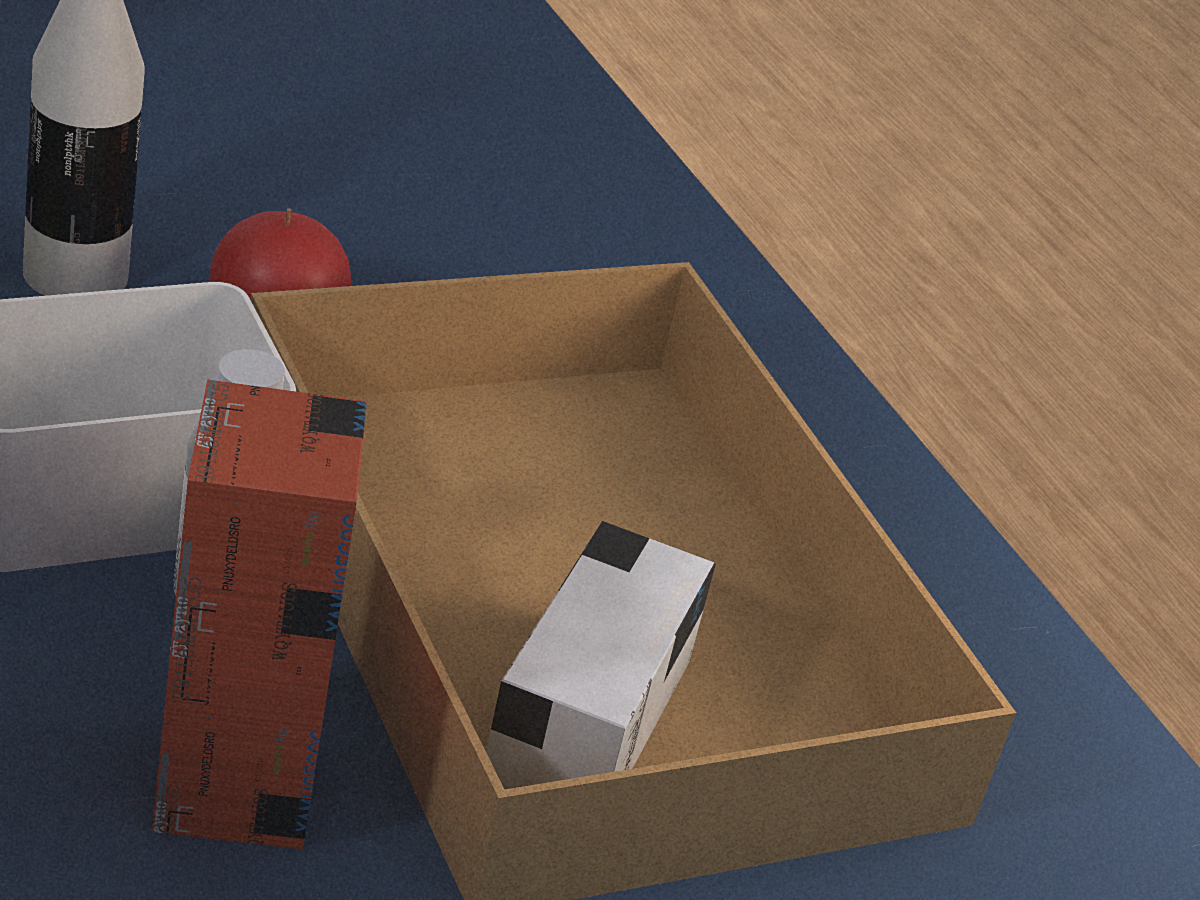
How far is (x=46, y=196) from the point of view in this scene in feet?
4.42

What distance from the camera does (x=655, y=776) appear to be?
41.61 inches

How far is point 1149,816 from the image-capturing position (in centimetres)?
120.3

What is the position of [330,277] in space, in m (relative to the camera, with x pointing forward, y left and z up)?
(1.352, 0.150, 0.096)

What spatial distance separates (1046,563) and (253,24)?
3.520ft

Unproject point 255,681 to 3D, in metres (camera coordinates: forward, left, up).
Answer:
(1.022, 0.145, -0.097)

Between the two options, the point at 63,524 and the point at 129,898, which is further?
the point at 63,524

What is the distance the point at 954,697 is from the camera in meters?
1.17

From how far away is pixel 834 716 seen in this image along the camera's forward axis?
3.987ft

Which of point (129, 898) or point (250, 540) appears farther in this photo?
point (129, 898)

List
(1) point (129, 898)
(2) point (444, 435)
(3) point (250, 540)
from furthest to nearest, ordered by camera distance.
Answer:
(2) point (444, 435)
(1) point (129, 898)
(3) point (250, 540)

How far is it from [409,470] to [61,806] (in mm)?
308

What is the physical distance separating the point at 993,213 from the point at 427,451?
1751 millimetres

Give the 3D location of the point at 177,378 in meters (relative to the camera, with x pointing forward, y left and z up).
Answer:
(1.300, 0.226, 0.038)

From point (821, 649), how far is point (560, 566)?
0.14m

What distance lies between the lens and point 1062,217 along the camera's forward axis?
2982 mm

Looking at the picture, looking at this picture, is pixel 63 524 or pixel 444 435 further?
pixel 444 435

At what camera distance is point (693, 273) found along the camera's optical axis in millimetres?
1388

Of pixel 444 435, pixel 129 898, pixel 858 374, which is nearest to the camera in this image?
pixel 129 898

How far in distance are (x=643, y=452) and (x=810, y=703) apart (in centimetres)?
20.8

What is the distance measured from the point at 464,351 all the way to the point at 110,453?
25.8cm

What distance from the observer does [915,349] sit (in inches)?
105.50

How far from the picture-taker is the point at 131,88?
1.32 m
